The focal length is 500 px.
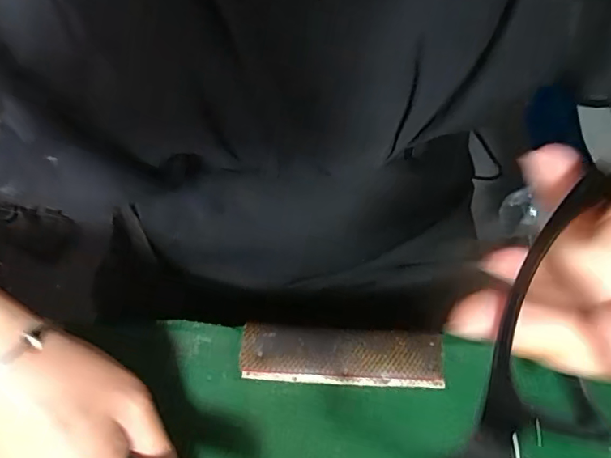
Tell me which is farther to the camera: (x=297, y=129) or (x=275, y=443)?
(x=275, y=443)

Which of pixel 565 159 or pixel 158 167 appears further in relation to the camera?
pixel 158 167

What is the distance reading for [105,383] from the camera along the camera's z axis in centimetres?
20.9

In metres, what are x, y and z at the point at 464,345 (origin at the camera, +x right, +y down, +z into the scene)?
(0.096, 0.071, 0.303)

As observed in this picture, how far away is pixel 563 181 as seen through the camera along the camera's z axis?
139 mm

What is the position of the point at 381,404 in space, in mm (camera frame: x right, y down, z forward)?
(44, 101, 288)

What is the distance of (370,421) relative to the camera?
28.4cm

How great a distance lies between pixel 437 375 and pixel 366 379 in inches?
1.61

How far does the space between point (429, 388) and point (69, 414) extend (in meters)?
0.19

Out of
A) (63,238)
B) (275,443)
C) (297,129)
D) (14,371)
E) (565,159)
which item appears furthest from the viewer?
(63,238)

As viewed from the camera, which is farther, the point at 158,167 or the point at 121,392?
the point at 158,167

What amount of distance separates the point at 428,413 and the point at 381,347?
44 mm

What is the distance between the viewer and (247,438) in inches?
10.96

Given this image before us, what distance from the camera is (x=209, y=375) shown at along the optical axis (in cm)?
29.5

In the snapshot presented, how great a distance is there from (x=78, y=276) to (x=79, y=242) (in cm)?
8.8

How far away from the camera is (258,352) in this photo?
29.8cm

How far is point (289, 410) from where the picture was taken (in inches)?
11.23

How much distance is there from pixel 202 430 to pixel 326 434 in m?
0.07

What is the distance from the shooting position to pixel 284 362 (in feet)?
0.97

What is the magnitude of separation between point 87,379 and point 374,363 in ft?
0.52

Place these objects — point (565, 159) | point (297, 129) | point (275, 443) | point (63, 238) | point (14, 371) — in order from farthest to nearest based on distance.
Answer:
point (63, 238), point (275, 443), point (297, 129), point (14, 371), point (565, 159)

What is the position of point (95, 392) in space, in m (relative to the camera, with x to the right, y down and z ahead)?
(-0.085, 0.066, 0.204)

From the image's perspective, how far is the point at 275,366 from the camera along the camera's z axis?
0.29 metres
